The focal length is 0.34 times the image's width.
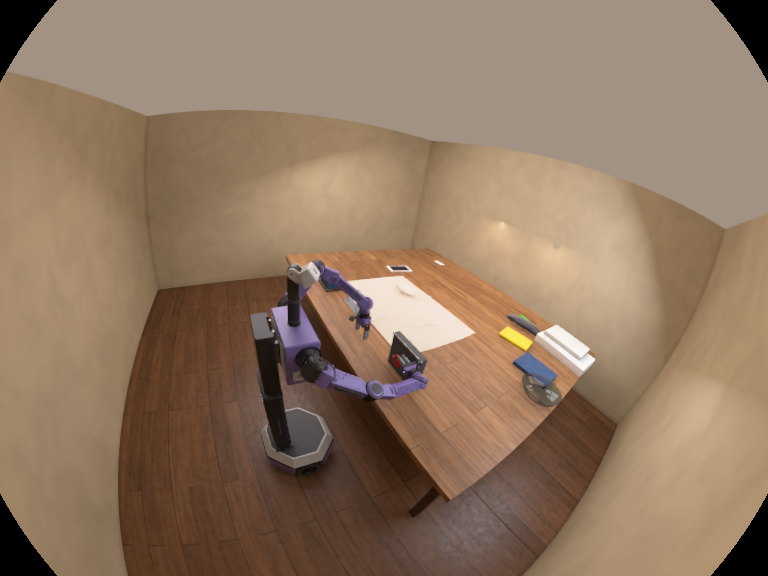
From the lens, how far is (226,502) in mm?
1119

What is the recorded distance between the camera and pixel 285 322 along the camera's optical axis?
3.872 ft

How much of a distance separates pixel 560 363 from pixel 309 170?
13.286ft

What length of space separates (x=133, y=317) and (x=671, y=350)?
5.984 meters

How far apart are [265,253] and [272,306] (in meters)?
1.015

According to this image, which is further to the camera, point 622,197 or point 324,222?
point 324,222

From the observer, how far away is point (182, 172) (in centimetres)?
259.3

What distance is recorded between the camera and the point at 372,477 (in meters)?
1.581

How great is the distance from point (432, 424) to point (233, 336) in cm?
240.1

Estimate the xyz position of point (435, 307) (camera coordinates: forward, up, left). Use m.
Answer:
(2.599, -0.196, -0.517)

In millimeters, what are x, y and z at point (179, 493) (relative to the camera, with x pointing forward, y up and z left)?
(1018, -1432, 1425)

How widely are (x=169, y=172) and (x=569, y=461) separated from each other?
18.942ft

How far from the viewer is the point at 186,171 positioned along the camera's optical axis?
103.17 inches

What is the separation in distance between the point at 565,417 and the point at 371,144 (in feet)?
15.528

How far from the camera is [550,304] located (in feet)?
9.639

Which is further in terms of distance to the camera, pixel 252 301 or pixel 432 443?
pixel 252 301

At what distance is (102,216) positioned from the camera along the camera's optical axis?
1327 mm

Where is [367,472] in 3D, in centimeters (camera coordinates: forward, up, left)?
(161.4, -136.9, 12.2)

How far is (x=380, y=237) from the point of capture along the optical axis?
15.928 ft

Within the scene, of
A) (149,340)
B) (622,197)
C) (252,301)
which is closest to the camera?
(622,197)

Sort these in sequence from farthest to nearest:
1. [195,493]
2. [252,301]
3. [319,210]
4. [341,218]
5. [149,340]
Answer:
[341,218]
[319,210]
[252,301]
[149,340]
[195,493]

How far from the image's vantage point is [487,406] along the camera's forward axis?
4.943 feet

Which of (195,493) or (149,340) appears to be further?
(149,340)
